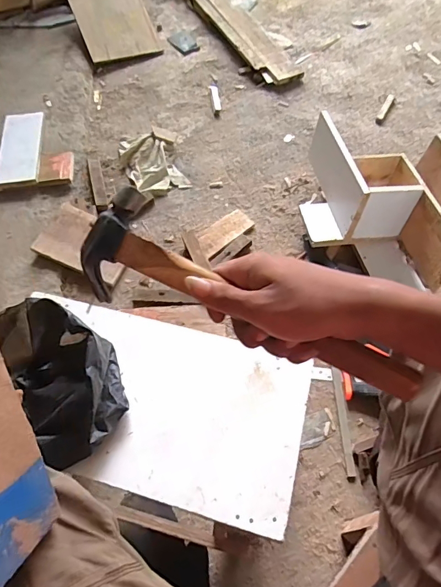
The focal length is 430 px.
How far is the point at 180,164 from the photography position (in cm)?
115.8

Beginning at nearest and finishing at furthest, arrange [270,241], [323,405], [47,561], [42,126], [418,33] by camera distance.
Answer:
[47,561]
[323,405]
[270,241]
[42,126]
[418,33]

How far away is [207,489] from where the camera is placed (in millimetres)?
502

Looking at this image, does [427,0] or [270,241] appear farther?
[427,0]

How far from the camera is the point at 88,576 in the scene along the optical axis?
0.345 meters

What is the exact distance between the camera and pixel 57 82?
1.285 metres

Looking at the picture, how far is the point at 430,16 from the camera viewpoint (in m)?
1.510

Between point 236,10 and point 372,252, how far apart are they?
3.582 feet

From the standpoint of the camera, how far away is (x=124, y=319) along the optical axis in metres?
0.622

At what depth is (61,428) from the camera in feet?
1.625

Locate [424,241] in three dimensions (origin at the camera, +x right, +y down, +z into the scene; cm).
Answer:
(42.1, -10.8, 88.2)

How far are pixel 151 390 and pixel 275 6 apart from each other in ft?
5.131

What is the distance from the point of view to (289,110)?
126.7 cm

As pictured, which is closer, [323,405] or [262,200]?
[323,405]

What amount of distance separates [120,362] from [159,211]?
566 millimetres

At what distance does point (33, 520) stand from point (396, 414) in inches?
13.62

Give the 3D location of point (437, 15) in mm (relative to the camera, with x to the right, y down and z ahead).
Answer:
(775, -992, 1519)

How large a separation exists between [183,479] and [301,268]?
1.089 feet

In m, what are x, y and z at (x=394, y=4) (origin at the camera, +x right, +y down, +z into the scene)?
(0.643, -1.066, 1.571)

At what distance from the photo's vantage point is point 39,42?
1415 millimetres

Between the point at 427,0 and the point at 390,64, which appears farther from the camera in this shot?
the point at 427,0

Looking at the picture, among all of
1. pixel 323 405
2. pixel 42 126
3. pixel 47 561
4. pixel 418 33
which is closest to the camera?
pixel 47 561

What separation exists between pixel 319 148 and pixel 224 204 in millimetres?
263
